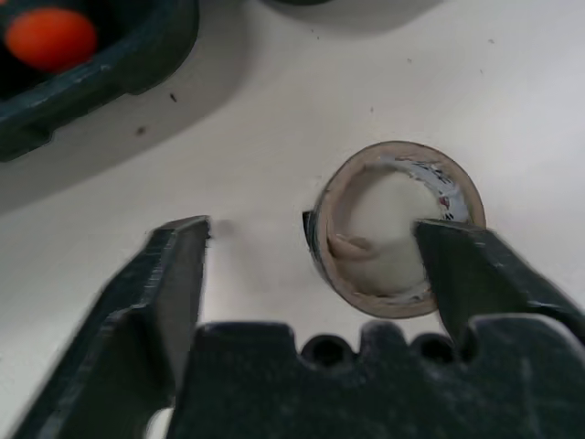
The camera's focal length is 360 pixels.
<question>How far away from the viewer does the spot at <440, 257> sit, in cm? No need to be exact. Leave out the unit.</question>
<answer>9</answer>
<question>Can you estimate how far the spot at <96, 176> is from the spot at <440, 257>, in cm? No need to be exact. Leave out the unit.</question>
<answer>11</answer>
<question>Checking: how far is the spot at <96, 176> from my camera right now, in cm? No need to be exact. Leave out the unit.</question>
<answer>12</answer>
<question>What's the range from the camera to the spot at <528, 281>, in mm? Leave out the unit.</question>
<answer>66</answer>
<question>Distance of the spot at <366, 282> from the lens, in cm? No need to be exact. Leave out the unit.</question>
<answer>12</answer>
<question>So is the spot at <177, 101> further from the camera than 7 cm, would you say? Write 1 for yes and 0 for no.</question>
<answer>1</answer>
